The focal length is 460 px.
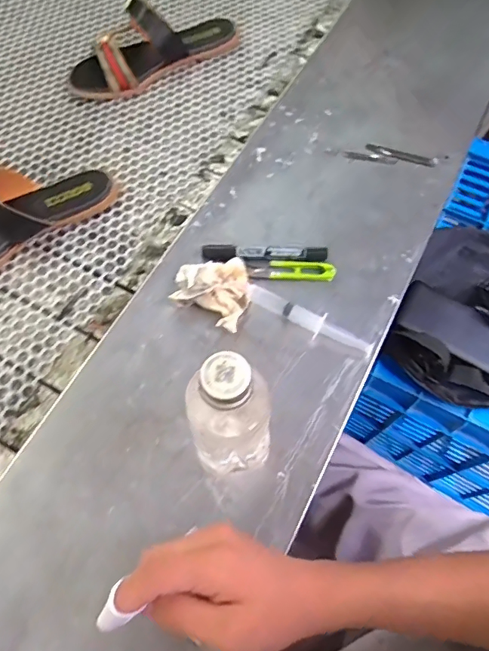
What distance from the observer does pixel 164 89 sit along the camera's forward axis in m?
0.665

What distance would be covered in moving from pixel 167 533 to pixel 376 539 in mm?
239

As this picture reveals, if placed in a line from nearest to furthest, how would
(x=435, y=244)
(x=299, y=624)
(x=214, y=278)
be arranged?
(x=299, y=624)
(x=214, y=278)
(x=435, y=244)

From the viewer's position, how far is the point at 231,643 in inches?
11.46

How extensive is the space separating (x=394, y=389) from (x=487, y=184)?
360 millimetres

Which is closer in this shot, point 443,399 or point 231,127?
point 443,399

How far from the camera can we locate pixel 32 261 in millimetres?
533

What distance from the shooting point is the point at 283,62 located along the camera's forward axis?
26.97 inches

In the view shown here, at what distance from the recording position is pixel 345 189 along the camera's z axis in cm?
54.6

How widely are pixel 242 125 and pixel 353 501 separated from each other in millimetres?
498

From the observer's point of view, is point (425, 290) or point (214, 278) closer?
point (214, 278)

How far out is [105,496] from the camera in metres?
0.396

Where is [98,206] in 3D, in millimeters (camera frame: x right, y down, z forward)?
(-176, -144, 562)

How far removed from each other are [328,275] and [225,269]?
0.357 feet

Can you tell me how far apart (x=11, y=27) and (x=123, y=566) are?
0.794m

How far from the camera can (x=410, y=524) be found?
19.72 inches

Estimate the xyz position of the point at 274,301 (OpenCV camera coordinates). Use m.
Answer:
(0.030, -0.024, 0.463)

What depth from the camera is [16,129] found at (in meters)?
0.623

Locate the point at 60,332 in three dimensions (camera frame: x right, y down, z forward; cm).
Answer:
(-19.5, 0.8, 49.3)

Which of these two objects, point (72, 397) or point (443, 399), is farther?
point (443, 399)

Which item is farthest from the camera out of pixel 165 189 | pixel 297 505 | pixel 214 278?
pixel 165 189

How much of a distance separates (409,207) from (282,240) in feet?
0.497

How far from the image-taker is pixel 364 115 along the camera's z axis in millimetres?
605
